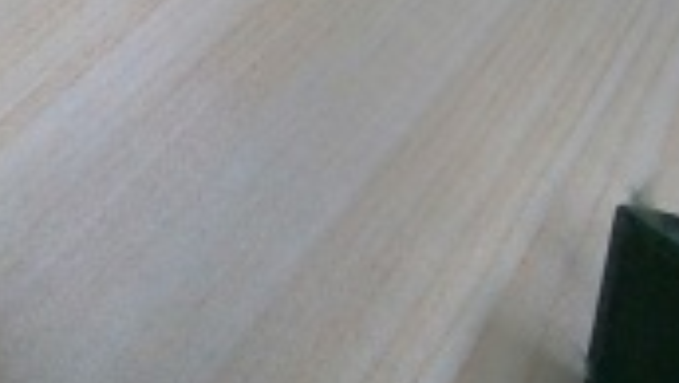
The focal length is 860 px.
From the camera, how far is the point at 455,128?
0.414 feet

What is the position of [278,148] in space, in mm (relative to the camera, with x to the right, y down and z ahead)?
(-9, -6, 120)

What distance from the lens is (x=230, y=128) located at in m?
0.120

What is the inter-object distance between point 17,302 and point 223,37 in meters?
0.050

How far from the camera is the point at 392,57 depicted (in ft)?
0.428

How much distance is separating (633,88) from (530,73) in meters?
0.015

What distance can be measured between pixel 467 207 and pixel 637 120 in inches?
1.18

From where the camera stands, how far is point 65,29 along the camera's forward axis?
0.407 feet

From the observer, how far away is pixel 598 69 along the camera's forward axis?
13.5cm

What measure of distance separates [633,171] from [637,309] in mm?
41

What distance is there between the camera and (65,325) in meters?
0.103

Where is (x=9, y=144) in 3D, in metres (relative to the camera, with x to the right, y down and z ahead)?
(-0.046, -0.007, 0.114)

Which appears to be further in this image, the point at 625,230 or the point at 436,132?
the point at 436,132

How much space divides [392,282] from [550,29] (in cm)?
5.0

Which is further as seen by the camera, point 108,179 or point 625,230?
point 108,179

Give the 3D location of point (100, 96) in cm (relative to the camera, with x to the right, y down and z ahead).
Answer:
(-3.4, -1.4, 11.9)

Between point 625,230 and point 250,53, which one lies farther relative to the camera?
point 250,53

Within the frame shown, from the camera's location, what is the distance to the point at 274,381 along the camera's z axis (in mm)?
104

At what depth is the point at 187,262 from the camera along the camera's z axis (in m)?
0.110

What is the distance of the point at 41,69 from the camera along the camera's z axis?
0.394 ft

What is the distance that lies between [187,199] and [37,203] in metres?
0.020
